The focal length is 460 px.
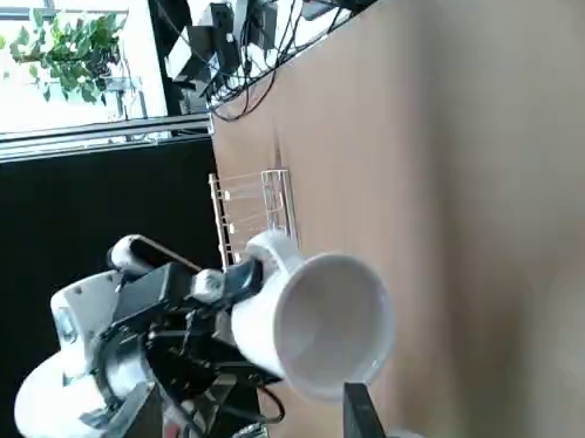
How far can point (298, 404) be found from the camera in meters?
1.307

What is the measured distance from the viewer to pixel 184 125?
1555 millimetres

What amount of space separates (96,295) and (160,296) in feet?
0.297

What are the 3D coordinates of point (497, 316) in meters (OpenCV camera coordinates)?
(0.285, 0.136, 0.632)

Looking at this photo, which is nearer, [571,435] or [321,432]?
[571,435]

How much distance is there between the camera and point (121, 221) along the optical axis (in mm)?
1439

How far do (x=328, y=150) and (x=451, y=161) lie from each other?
321 mm

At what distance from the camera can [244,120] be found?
129.2cm

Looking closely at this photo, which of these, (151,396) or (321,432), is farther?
(321,432)

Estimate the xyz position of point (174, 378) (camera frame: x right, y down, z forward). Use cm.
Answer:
(-8.8, 12.0, 33.1)

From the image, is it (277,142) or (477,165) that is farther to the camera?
(277,142)

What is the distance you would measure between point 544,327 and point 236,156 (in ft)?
3.324

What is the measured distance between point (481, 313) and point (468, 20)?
398mm

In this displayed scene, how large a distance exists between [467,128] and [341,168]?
315 millimetres

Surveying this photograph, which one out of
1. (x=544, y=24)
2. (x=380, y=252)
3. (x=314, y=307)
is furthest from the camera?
(x=380, y=252)

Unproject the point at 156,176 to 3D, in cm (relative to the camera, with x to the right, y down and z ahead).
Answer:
(-44.7, -14.0, 148.5)

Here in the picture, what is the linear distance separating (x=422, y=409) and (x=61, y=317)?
2.192ft

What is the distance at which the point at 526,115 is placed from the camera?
1.800 feet

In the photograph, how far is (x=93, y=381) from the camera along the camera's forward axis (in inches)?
13.26

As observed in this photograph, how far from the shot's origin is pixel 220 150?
4.926 feet

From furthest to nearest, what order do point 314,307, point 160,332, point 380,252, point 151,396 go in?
point 380,252 → point 160,332 → point 314,307 → point 151,396

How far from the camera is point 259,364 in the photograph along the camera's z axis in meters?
0.295

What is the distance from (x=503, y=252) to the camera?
606mm
